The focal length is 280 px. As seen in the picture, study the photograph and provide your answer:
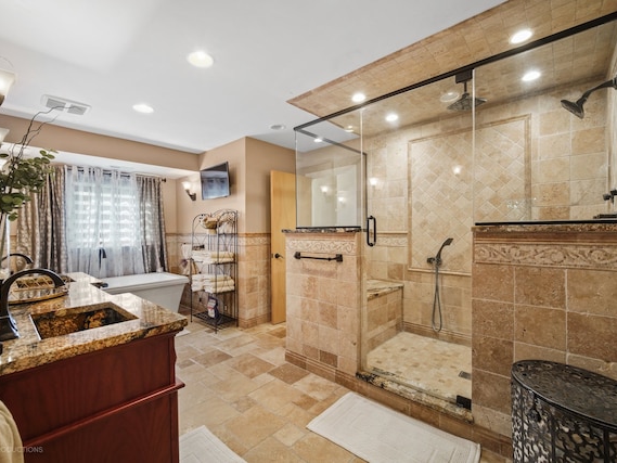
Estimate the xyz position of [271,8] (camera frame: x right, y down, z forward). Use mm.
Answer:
(-203, -1234, 1524)

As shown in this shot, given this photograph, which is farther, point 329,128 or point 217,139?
point 217,139

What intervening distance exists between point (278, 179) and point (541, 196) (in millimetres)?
2859

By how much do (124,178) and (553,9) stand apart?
514 cm

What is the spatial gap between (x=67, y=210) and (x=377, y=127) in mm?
4321

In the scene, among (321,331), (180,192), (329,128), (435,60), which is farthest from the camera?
(180,192)

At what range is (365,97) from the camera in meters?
2.55

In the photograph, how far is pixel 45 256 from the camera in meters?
3.67

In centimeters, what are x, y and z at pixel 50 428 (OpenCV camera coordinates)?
(-88, 67, 94)

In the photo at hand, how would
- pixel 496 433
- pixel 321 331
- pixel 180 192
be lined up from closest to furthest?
pixel 496 433, pixel 321 331, pixel 180 192

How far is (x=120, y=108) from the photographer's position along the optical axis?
9.05ft

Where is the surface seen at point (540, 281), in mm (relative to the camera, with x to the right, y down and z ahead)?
(1251, 269, 1480)

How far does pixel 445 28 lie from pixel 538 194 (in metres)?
1.22

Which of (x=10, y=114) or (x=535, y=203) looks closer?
(x=535, y=203)

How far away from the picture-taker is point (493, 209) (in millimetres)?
1774

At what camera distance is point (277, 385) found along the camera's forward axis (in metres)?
2.32

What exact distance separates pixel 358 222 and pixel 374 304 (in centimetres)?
92

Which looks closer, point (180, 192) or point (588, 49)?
point (588, 49)

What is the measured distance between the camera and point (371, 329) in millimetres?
2844

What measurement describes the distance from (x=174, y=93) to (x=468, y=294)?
3.47m

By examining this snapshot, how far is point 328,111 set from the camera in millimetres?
2850

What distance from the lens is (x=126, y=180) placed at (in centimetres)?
439

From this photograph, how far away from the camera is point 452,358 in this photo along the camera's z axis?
2.67 metres
